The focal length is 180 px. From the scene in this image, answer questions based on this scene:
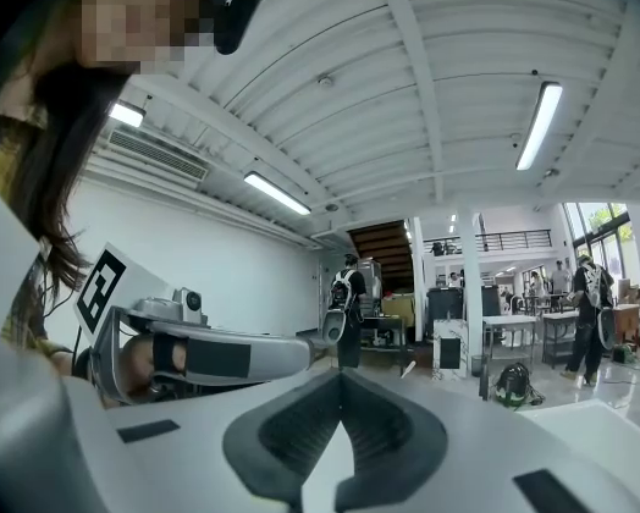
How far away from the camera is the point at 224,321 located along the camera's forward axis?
2785 millimetres

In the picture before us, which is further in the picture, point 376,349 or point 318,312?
point 318,312

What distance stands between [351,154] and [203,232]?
96.92 inches

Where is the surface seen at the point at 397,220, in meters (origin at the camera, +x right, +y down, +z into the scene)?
(1.534, -0.750, 3.484)

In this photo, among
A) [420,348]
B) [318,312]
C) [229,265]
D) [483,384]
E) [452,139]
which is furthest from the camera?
[318,312]

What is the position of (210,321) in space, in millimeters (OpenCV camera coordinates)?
(-1732, 973, 2607)

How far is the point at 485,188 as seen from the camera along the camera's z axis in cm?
222.8

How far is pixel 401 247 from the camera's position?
387.1 cm

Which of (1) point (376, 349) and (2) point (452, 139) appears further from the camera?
(1) point (376, 349)

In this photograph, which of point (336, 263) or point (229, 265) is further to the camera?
point (336, 263)

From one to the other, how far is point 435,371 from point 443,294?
1280 millimetres

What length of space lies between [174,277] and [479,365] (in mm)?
4447

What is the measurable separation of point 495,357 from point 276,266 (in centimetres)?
415.3

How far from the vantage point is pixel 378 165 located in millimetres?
2239

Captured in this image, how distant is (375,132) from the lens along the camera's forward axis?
174.3 centimetres

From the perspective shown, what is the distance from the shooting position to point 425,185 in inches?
98.63

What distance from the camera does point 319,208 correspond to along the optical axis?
11.164 ft

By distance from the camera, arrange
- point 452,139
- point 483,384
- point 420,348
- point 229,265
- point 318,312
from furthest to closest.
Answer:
point 318,312 → point 229,265 → point 420,348 → point 452,139 → point 483,384

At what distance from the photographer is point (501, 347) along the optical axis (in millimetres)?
1786

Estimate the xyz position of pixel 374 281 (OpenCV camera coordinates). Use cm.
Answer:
(102.8, 47.0, 336.7)

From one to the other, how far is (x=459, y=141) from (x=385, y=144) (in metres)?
0.86

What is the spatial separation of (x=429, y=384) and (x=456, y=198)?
2.85m

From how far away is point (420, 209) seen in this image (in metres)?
2.80
